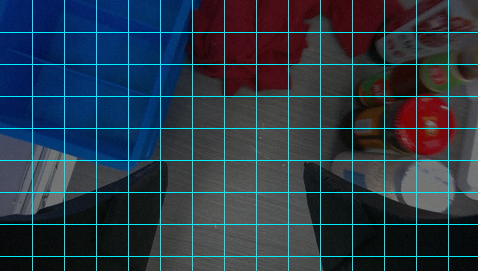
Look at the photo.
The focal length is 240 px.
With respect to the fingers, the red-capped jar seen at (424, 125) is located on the right.
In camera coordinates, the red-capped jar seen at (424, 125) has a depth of 253 millimeters.
